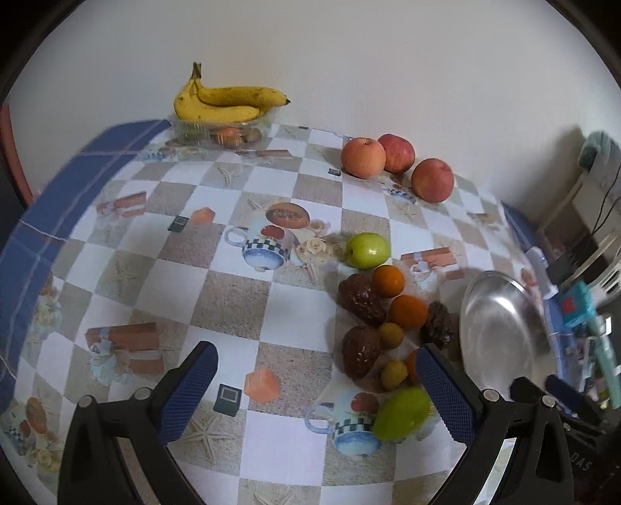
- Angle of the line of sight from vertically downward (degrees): 38
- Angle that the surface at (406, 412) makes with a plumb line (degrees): 82
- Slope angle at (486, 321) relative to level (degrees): 3
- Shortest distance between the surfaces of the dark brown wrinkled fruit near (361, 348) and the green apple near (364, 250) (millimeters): 70
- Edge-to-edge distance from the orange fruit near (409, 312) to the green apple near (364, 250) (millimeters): 42
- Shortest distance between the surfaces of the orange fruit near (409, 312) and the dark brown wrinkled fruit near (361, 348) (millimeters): 30
